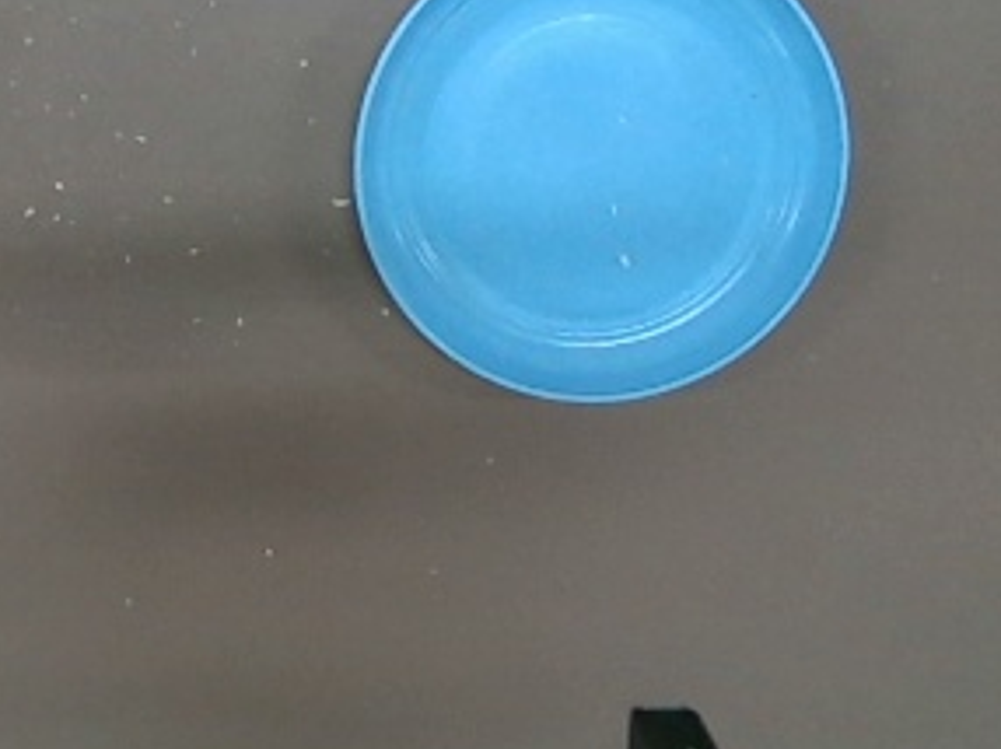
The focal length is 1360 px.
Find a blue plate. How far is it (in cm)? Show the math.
Pixel: (600, 138)
Edges: (355, 159), (848, 159)
Apparent size = 848 − 355 = 493 px
True size ≈ 19.9 cm
Depth = focal length × true size / apparent size = 1360 × 19.9 / 493 = 54.9 cm
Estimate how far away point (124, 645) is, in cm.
61.7
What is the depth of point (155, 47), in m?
0.562
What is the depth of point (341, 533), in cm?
60.5
